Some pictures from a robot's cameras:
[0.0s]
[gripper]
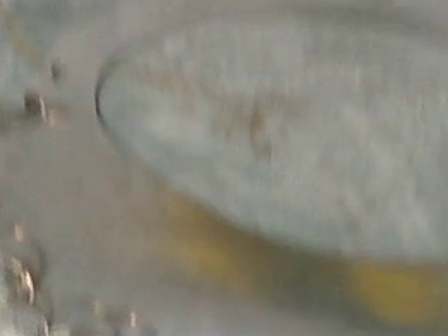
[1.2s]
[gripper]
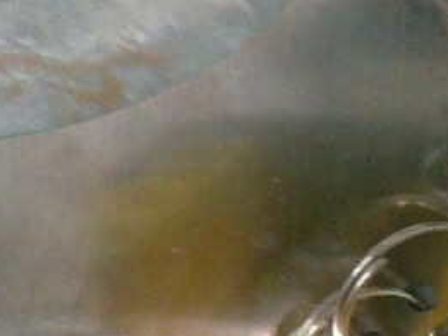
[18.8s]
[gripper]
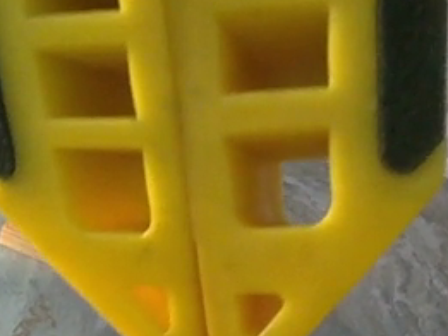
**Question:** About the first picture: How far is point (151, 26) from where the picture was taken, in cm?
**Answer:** 15.2 cm.

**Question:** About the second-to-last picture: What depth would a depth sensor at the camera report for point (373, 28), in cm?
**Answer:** 8.5 cm.

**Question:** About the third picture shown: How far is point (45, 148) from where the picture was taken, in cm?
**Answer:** 7.0 cm.

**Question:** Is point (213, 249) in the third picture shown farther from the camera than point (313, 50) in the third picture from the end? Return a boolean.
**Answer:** False

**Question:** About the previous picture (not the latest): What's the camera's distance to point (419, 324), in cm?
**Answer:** 9.5 cm.

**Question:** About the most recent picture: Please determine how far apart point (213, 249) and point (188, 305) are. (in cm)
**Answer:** 0.8 cm.

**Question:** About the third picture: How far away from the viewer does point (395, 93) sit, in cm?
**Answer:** 6.0 cm.

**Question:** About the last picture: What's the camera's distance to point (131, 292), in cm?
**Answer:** 7.4 cm.

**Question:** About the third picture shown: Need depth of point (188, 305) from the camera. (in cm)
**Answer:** 7.3 cm.

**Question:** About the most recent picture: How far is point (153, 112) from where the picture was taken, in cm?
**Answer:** 6.6 cm.

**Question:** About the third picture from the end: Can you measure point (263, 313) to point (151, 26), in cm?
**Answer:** 7.2 cm.

